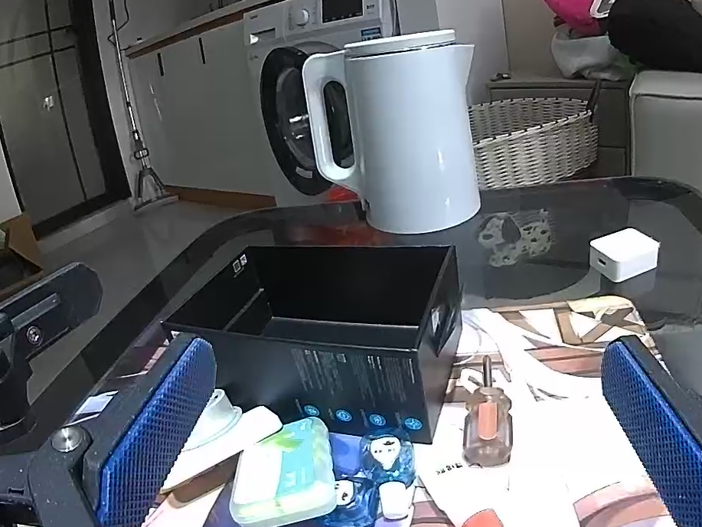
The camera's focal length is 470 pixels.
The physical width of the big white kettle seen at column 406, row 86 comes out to 195 mm.
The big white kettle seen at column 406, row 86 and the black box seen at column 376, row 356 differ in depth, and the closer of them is the black box.
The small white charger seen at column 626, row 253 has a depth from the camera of 384 mm.
